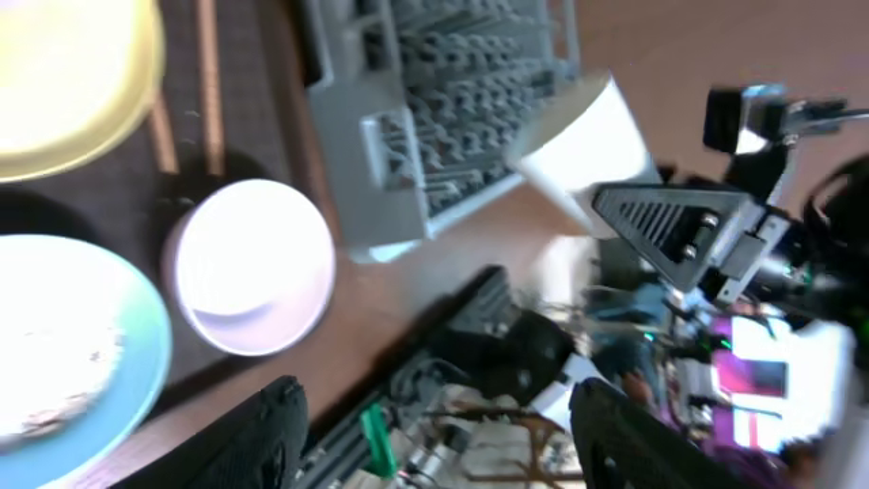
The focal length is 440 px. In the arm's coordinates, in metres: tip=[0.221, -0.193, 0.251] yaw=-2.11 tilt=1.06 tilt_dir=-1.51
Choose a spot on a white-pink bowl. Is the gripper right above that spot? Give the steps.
White-pink bowl: pixel (253, 265)
Where the gripper would land: (47, 318)
Error right in the picture ≈ 0.122 m
Error up in the picture ≈ 0.030 m
Picture right, in the arm's axes = (cos(yaw), sin(yaw)) = (cos(-2.11), sin(-2.11)) = (-0.513, -0.858)
Picture up, in the arm's axes = (-sin(yaw), cos(yaw)) = (0.858, -0.513)
Move = error right × picture right + error up × picture up = 0.122 × (-0.513, -0.858) + 0.030 × (0.858, -0.513) = (-0.037, -0.120) m
Goal = tip + move = (0.221, -0.193) + (-0.037, -0.120) = (0.184, -0.313) m
Length of the move = √((-0.037)² + (-0.120)²) = 0.126 m
Lined up (within 0.02 m)? 0.126 ≥ 0.02, so no
